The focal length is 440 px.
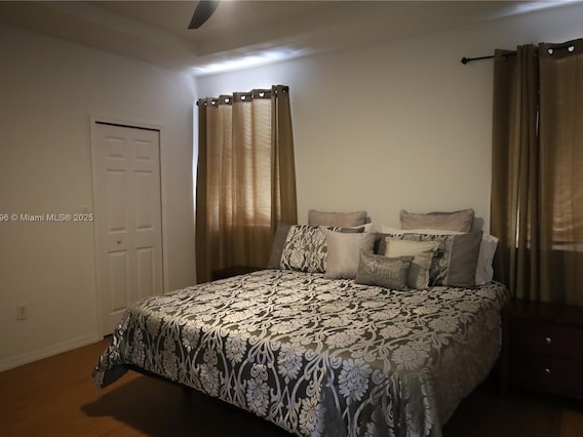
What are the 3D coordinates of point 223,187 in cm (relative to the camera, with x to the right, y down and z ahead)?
(-70, -32, 450)

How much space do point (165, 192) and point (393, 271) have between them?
2.60 m

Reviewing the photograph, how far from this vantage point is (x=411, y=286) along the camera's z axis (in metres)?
2.78

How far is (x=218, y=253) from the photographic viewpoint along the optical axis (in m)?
4.58

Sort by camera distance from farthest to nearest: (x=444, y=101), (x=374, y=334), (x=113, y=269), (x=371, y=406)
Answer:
(x=113, y=269) → (x=444, y=101) → (x=374, y=334) → (x=371, y=406)

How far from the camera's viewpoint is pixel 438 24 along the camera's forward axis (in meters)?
3.18

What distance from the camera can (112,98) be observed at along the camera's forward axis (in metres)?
3.89

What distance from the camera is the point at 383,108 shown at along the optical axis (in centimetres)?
361

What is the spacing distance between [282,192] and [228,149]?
2.64ft

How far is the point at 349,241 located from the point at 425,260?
577 mm

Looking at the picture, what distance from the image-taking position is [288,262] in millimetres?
3506

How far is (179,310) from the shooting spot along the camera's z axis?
7.90ft

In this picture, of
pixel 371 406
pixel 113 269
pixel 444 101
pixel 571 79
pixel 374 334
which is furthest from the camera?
pixel 113 269

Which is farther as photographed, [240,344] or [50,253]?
[50,253]

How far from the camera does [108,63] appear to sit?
3854 mm

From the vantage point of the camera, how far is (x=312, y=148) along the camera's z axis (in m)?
4.03

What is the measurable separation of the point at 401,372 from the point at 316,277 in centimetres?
161

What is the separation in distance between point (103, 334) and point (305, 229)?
202 centimetres

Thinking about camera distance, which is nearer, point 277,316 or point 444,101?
point 277,316

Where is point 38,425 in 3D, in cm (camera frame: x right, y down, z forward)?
(-141, 115, 243)

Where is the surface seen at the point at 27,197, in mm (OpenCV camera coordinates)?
(-1999, -159, 3314)

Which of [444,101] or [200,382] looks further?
[444,101]

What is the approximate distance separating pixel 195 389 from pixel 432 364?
1166mm
